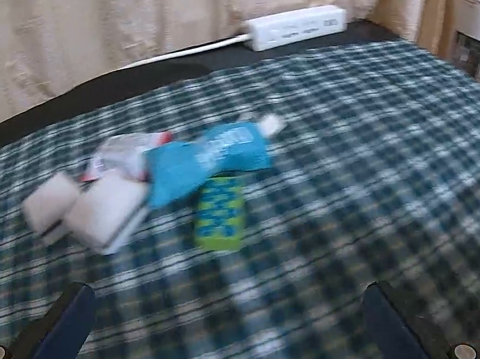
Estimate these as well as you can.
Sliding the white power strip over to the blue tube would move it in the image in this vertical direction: down.
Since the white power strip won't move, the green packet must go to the right in the image to meet it.
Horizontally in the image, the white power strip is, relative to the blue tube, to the right.
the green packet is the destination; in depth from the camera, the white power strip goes closer
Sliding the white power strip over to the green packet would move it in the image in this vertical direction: down.
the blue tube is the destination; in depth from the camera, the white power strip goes closer
